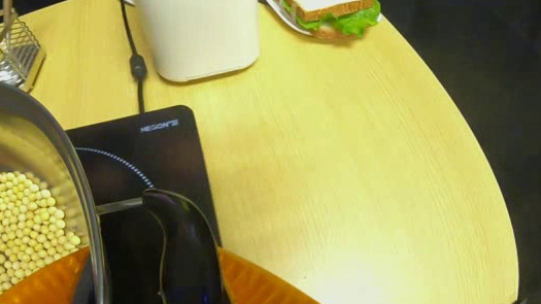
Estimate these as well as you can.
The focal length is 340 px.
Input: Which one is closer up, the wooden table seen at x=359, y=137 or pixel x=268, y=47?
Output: The closer one is the wooden table seen at x=359, y=137.
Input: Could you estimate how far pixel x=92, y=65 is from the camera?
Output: 38.5 cm.
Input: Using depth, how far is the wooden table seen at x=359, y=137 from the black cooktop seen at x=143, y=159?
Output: It's about 21.6 cm.
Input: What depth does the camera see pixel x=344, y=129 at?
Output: Roughly 34.4 cm.
